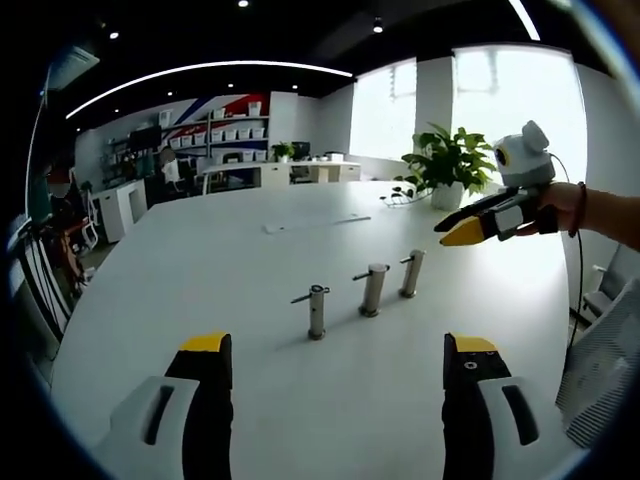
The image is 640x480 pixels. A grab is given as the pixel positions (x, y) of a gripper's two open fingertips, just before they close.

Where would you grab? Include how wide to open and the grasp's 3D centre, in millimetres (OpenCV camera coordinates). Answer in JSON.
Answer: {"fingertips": [[334, 294], [397, 291]], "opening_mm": 74, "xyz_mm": [38, 56, 231]}

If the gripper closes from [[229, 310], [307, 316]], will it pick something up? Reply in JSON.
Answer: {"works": false, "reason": "finger_hits_object"}

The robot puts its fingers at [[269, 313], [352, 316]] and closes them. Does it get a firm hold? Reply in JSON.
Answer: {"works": true}

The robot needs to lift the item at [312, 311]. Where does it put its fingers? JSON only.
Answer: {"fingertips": [[305, 304], [325, 323]]}

